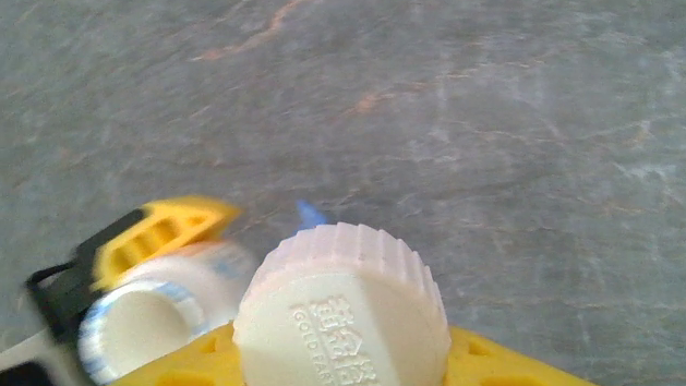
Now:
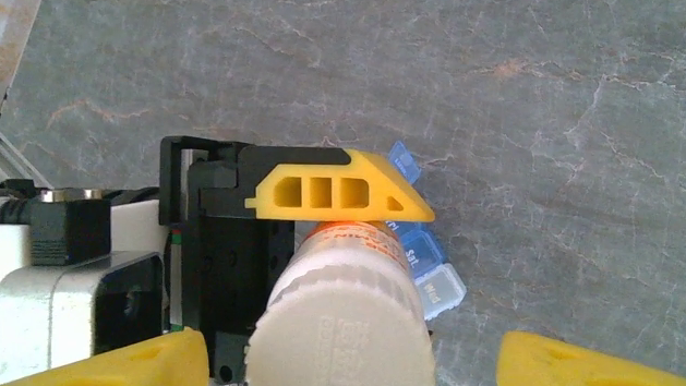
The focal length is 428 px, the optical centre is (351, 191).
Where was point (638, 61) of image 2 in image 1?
[458, 55]
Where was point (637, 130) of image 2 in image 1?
[483, 108]
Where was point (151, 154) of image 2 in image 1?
hidden
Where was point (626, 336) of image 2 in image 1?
[556, 279]
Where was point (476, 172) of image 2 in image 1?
[380, 195]
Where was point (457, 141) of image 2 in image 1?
[354, 176]
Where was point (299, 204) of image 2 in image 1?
moved
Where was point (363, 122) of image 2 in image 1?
[275, 193]
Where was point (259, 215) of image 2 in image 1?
moved
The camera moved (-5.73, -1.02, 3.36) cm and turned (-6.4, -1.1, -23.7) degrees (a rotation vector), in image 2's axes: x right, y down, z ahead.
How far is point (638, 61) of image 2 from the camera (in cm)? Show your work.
In image 1: (458, 55)
Lens distortion: small
With the camera's turn undone = (458, 55) rotated by (6.4, 1.1, 23.7) degrees = (528, 60)
Disparity in x = 528 − 638 = -110 px
Pixels from centre = 528 − 351 = 177 px
Depth = (focal length × move right − pixels from centre × move ahead) / disparity = (428 × (-5.73) − 177 × 3.36) / (-110) = (-2452.44 − 594.72) / (-110) = -3047.16 / (-110) = 27.7 cm
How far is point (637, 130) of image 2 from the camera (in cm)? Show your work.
In image 1: (483, 108)
Lens distortion: small
With the camera's turn undone = (483, 108) rotated by (6.4, 1.1, 23.7) degrees = (527, 122)
Disparity in x = 527 − 637 = -110 px
Pixels from centre = 527 − 351 = 176 px
Depth = (focal length × move right − pixels from centre × move ahead) / disparity = (428 × (-5.73) − 176 × 3.36) / (-110) = (-2452.44 − 591.36) / (-110) = -3043.8 / (-110) = 27.7 cm
